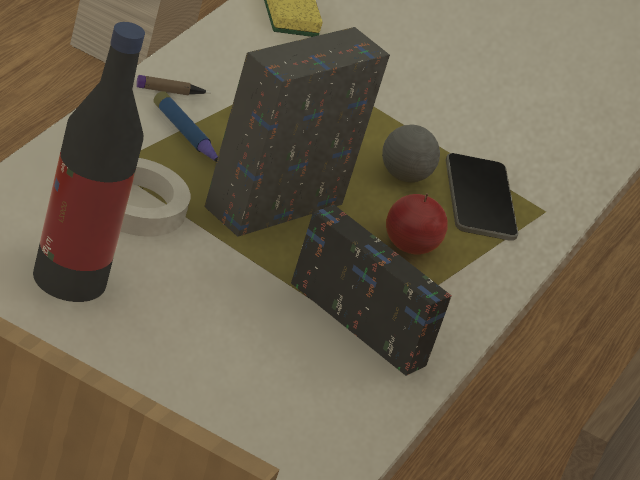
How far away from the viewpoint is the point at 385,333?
231.7 cm

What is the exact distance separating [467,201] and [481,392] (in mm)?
839

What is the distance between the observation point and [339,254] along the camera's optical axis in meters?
2.33

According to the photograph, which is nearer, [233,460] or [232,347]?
[233,460]

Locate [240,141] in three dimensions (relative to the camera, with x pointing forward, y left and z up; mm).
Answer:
(2397, 85, 105)

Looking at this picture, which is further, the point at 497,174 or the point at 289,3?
the point at 289,3

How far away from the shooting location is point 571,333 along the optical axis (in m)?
3.57

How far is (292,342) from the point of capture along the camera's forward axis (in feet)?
7.59

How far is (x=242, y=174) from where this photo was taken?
94.76 inches

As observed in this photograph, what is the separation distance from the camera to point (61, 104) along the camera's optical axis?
3732 mm

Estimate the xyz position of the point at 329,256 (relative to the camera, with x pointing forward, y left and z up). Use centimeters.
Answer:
(234.2, -1.0, -1.7)

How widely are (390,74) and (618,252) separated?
110.0 cm

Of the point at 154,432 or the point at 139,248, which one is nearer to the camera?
the point at 154,432

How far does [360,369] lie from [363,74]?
32.9cm

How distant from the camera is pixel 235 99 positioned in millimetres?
2386

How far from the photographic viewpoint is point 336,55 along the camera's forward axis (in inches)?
94.34

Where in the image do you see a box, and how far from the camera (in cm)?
(295, 129), 239.1 cm

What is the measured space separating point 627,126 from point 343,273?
658 millimetres
